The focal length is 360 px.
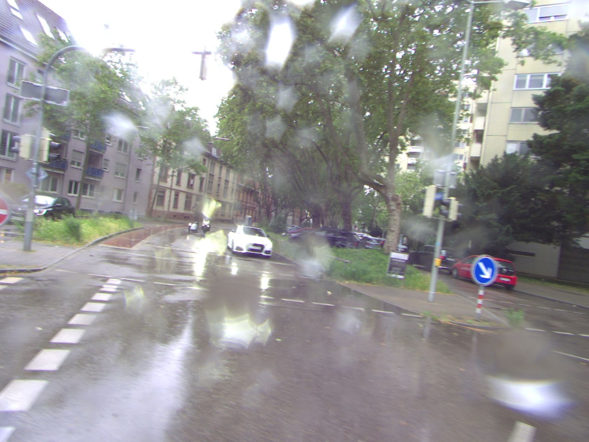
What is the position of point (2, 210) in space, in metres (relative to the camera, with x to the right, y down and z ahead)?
(-5.63, -0.20, 6.87)

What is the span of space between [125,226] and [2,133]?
1626 centimetres

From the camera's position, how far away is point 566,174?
2043cm

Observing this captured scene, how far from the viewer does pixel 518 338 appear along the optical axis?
741cm

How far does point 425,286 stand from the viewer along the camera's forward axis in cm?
1303

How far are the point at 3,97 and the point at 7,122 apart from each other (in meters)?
1.77

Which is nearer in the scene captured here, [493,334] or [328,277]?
[493,334]

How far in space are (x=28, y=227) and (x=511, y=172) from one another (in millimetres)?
28436

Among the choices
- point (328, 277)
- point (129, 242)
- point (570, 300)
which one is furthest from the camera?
point (570, 300)

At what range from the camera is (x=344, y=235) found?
22.7m

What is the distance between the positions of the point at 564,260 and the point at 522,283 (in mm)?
12467

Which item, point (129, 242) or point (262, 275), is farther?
point (129, 242)

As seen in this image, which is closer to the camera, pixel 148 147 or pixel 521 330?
pixel 521 330

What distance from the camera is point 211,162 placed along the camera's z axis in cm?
6517

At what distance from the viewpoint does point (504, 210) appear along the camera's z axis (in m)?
26.1

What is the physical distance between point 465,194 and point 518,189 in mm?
3324

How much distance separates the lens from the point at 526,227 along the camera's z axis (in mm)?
25658

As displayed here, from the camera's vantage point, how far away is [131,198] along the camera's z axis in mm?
44236

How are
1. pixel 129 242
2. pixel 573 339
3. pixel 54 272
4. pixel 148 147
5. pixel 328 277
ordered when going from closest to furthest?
pixel 54 272
pixel 573 339
pixel 328 277
pixel 129 242
pixel 148 147

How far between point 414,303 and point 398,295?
43.0 inches

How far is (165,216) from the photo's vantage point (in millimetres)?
51851

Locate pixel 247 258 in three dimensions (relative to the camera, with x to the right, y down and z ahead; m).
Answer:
(-2.08, 1.58, 15.76)

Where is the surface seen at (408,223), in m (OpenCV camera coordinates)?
(18.21, 0.36, 58.44)
